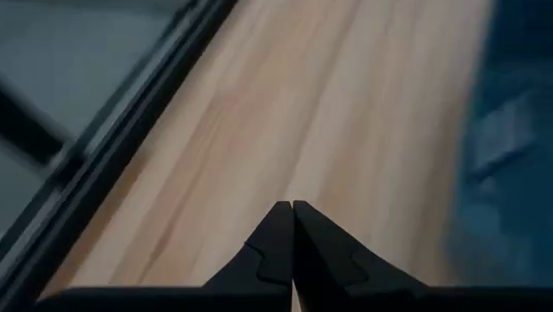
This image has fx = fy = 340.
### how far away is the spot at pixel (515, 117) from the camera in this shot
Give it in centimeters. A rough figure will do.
24 cm

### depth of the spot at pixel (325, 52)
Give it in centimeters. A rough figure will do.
31 cm

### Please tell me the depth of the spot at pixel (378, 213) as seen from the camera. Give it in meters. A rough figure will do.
0.22 m

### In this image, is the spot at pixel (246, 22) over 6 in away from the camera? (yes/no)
yes

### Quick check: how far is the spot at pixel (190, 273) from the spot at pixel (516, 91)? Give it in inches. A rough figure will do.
10 in

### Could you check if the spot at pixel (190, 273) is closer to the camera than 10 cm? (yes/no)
no

